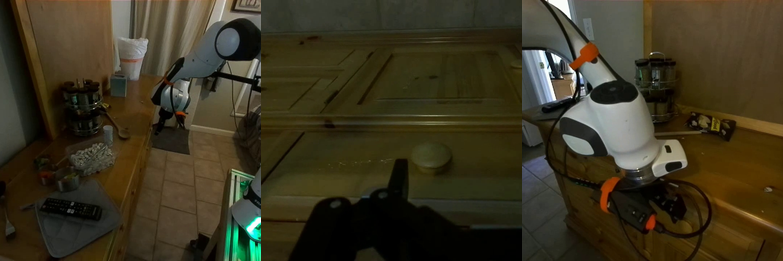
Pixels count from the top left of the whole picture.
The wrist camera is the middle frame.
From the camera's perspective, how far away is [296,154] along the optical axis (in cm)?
36.2

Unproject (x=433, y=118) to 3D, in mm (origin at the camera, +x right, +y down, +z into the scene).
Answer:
(62, -17, 382)

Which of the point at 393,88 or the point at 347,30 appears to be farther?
the point at 347,30

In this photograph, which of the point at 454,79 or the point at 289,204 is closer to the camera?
the point at 289,204

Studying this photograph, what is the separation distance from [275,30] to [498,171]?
3.040 ft

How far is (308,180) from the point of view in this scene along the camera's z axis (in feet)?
1.03

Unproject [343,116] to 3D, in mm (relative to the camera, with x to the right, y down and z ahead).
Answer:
(-70, -21, 411)

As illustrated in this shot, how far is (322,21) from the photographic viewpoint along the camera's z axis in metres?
0.91

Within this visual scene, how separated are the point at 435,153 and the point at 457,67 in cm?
35.2

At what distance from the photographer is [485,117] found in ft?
1.21

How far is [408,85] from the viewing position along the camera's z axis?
1.713ft

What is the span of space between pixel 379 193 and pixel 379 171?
0.20 m

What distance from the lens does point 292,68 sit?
67.1 cm

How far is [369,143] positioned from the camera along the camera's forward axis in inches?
14.32

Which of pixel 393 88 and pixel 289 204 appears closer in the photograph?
pixel 289 204

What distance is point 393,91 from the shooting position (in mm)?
500

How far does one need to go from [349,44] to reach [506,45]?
45.4 centimetres
